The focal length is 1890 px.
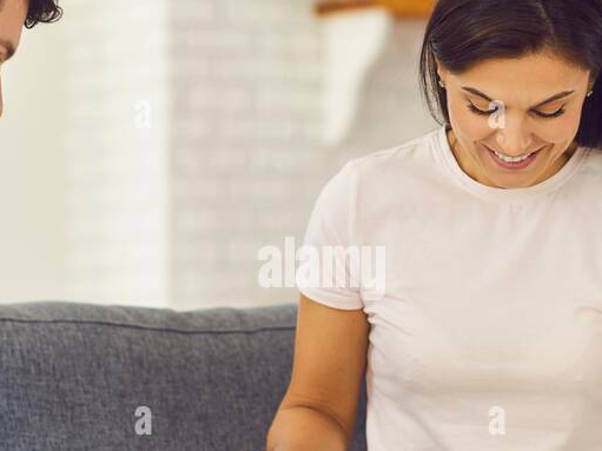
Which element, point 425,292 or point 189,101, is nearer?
point 425,292

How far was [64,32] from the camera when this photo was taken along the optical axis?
5.00 m

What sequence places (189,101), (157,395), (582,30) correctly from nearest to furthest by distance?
(582,30) < (157,395) < (189,101)

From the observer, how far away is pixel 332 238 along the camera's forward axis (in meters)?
2.26

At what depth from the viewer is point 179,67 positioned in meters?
4.83

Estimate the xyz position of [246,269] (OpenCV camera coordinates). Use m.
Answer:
(-0.14, 0.11, 4.90)

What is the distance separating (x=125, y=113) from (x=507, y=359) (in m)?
2.85

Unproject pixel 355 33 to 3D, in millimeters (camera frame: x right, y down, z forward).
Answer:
(142, -500, 4957)

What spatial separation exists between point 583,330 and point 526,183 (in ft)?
0.64

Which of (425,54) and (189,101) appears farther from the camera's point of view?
(189,101)

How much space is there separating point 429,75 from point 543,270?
280 millimetres

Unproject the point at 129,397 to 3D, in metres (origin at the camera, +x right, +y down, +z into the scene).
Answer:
(-0.23, 0.23, 2.52)

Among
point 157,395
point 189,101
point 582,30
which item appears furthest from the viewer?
point 189,101

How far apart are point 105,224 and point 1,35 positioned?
3.02 meters

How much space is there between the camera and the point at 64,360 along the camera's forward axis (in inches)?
98.5

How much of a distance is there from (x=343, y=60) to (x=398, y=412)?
2.87m

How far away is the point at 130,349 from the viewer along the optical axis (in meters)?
2.55

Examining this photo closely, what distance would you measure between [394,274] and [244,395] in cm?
44

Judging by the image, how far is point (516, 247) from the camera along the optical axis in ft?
7.21

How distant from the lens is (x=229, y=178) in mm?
4902

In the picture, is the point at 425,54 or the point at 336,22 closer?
the point at 425,54

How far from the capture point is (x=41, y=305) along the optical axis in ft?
8.50

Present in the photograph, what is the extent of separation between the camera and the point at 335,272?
88.2 inches
